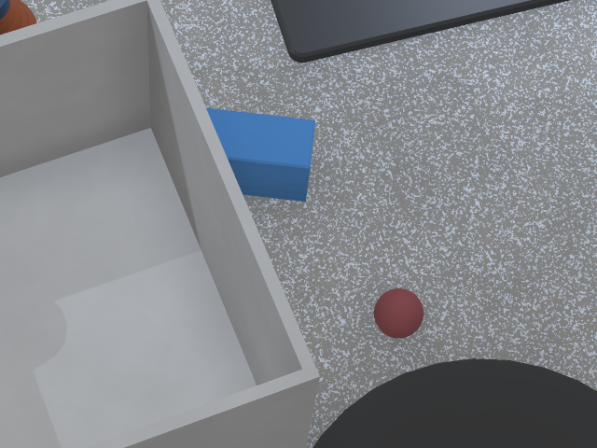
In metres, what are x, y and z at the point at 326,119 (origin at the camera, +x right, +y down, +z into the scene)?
(0.019, -0.070, 1.326)

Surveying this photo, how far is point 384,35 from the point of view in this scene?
134.2 cm

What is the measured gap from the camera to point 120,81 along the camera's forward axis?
123.9 cm

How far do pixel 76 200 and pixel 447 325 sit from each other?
0.834 ft

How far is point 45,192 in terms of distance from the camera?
129.0cm

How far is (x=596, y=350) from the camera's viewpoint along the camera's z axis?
1.270 m

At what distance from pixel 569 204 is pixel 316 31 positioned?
207 millimetres

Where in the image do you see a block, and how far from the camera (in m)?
[267,152], 1.255 m

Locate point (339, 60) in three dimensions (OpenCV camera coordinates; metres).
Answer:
(0.028, -0.111, 1.345)

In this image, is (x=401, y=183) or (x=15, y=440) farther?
(x=401, y=183)

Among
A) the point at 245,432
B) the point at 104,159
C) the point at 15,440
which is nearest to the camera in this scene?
the point at 245,432

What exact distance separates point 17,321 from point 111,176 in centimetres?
11.7

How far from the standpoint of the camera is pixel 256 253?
3.607 feet

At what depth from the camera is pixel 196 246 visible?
50.41 inches

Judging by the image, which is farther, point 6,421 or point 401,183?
point 401,183

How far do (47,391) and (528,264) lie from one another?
32.2 centimetres

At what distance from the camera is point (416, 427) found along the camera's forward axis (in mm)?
1231

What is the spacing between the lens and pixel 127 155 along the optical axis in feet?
4.278
